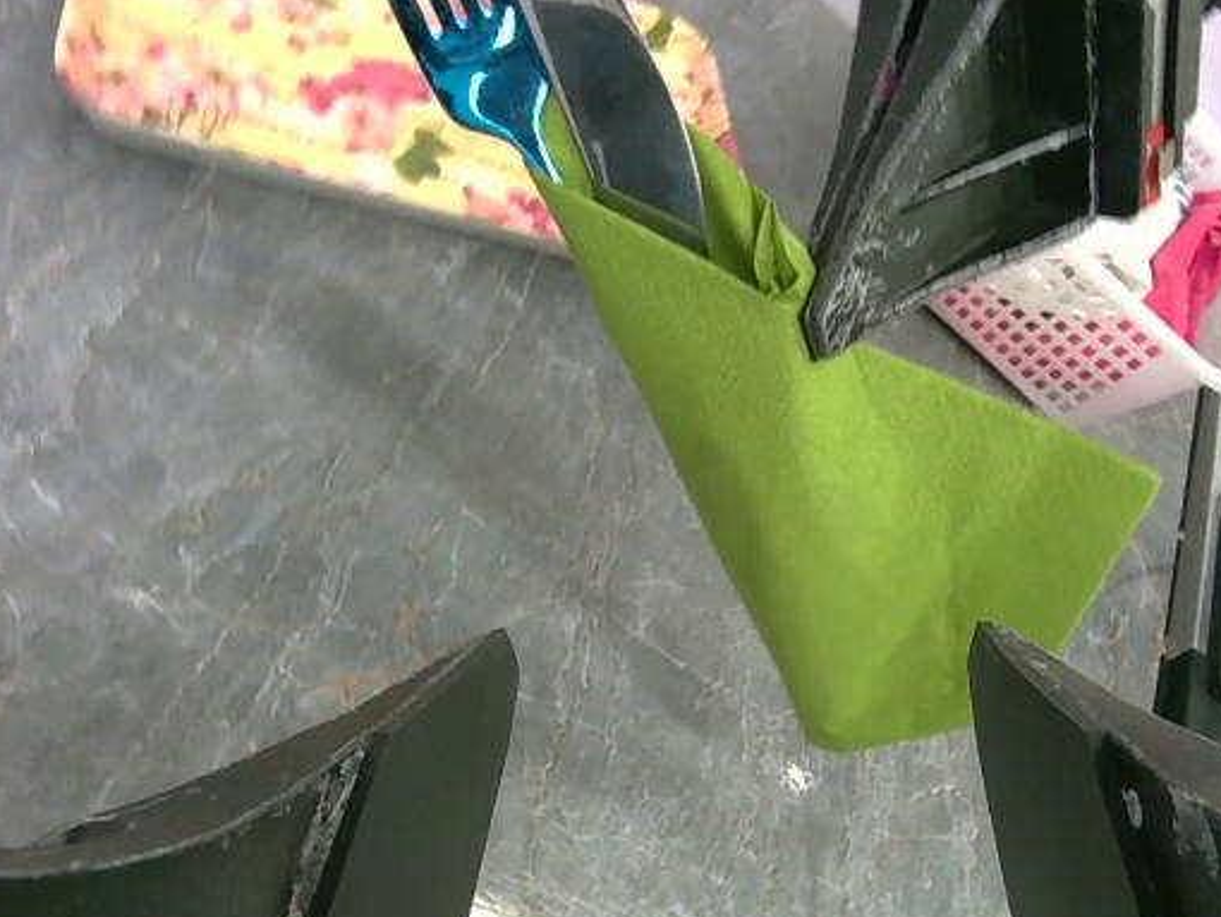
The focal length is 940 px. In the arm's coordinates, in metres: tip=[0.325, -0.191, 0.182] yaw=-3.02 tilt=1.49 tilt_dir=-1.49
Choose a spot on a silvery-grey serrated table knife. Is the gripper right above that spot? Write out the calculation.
Silvery-grey serrated table knife: pixel (623, 113)
Spot straight below the gripper: (470, 894)
Offset right in the image ≈ -0.033 m, after correcting for the viewing angle (in raw pixels, the point is right of the landing spot)
Offset up in the image ≈ 0.112 m
Image right, in the arm's axes = (cos(yaw), sin(yaw)) = (cos(-3.02), sin(-3.02)) = (-0.993, -0.121)
Image up, in the arm's axes = (-sin(yaw), cos(yaw)) = (0.121, -0.993)
Move = offset right × image right + offset up × image up = -0.033 × (-0.993, -0.121) + 0.112 × (0.121, -0.993) = (0.046, -0.107) m
Target = tip + move = (0.325, -0.191) + (0.046, -0.107) = (0.371, -0.298) m
Length of the move = √(0.046² + (-0.107)²) = 0.116 m
Lined up (within 0.02 m)? 0.116 ≥ 0.02, so no
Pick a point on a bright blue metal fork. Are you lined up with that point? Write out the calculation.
Bright blue metal fork: pixel (463, 65)
Spot straight below the gripper: (470, 894)
Offset right in the image ≈ -0.065 m
Offset up in the image ≈ 0.118 m
Image right, in the arm's axes = (cos(yaw), sin(yaw)) = (cos(-3.02), sin(-3.02)) = (-0.993, -0.121)
Image up, in the arm's axes = (-sin(yaw), cos(yaw)) = (0.121, -0.993)
Move = offset right × image right + offset up × image up = -0.065 × (-0.993, -0.121) + 0.118 × (0.121, -0.993) = (0.079, -0.109) m
Target = tip + move = (0.325, -0.191) + (0.079, -0.109) = (0.404, -0.300) m
Length of the move = √(0.079² + (-0.109)²) = 0.135 m
Lined up (within 0.02 m)? 0.135 ≥ 0.02, so no
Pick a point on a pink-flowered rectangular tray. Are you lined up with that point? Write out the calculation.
Pink-flowered rectangular tray: pixel (235, 65)
Spot straight below the gripper: (470, 894)
Offset right in the image ≈ -0.151 m
Offset up in the image ≈ 0.304 m
Image right, in the arm's axes = (cos(yaw), sin(yaw)) = (cos(-3.02), sin(-3.02)) = (-0.993, -0.121)
Image up, in the arm's axes = (-sin(yaw), cos(yaw)) = (0.121, -0.993)
Move = offset right × image right + offset up × image up = -0.151 × (-0.993, -0.121) + 0.304 × (0.121, -0.993) = (0.187, -0.284) m
Target = tip + move = (0.325, -0.191) + (0.187, -0.284) = (0.512, -0.475) m
Length of the move = √(0.187² + (-0.284)²) = 0.340 m
Lined up (within 0.02 m)? 0.340 ≥ 0.02, so no
